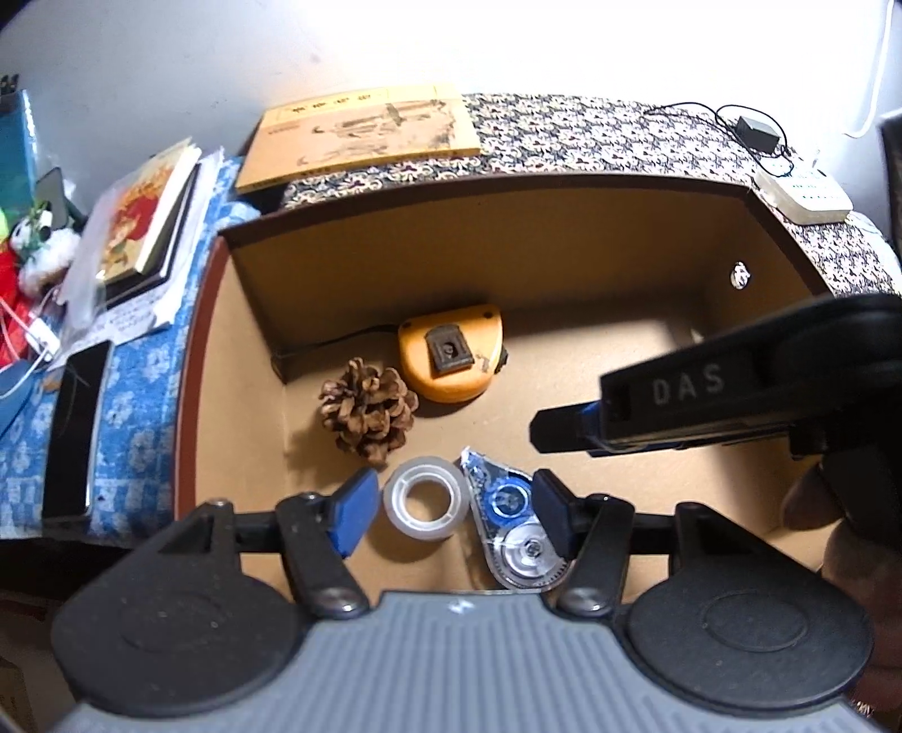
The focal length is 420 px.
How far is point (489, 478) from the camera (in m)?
0.21
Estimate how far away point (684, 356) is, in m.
0.08
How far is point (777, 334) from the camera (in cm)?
6.1
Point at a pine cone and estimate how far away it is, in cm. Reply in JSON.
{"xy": [367, 405], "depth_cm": 21.0}
